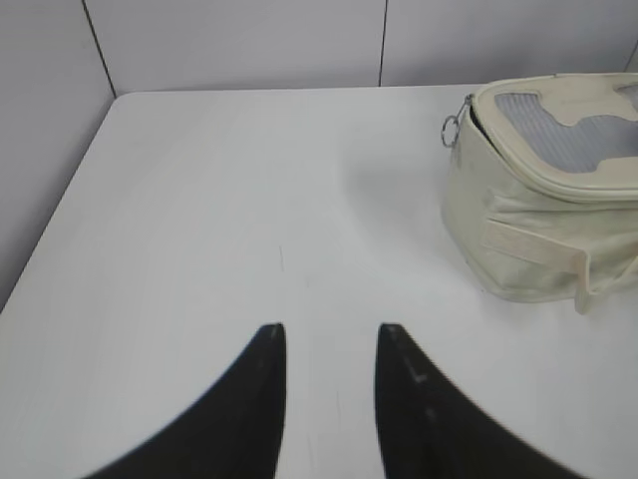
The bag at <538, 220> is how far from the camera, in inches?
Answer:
The camera is 15.4 in from the bag at <538, 220>.
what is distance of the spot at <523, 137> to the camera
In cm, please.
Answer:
The spot at <523, 137> sits about 39.1 cm away.
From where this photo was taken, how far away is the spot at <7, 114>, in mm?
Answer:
491 mm.
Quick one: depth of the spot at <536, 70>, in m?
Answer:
Its depth is about 0.770 m.
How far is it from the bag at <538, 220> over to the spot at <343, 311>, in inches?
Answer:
~7.1 in
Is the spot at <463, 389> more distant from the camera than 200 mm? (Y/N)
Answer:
Y
